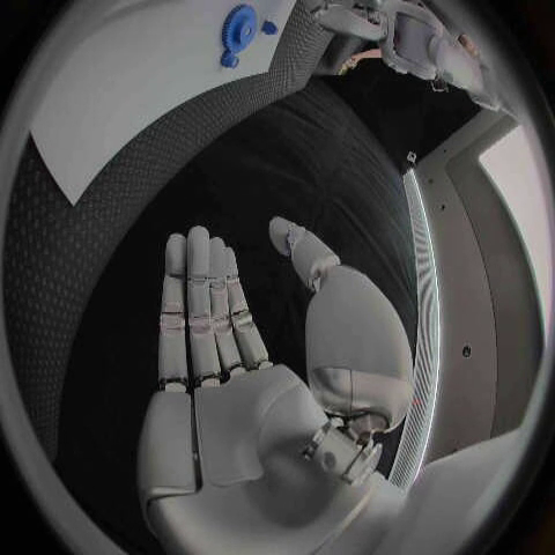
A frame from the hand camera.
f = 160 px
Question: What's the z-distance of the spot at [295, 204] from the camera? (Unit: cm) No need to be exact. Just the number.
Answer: 79

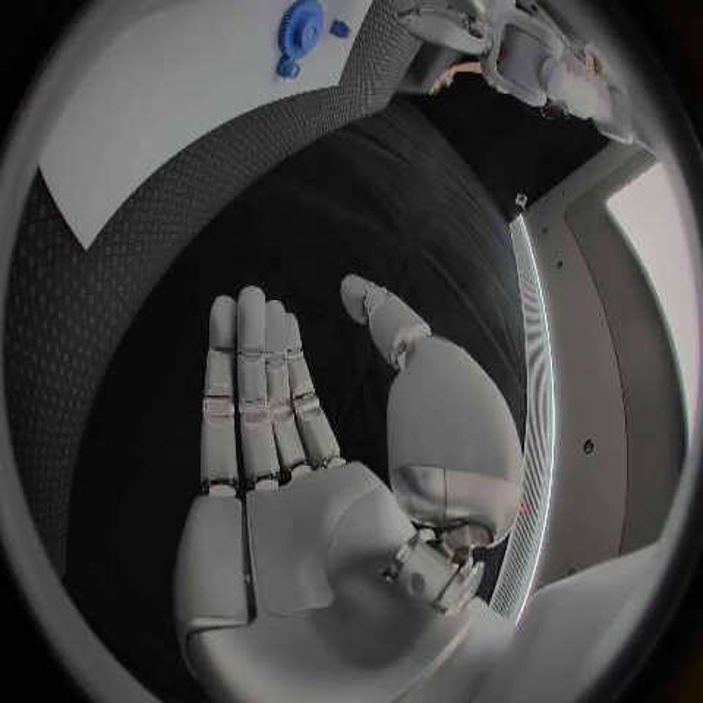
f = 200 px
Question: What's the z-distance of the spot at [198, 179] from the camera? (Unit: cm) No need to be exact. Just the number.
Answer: 15

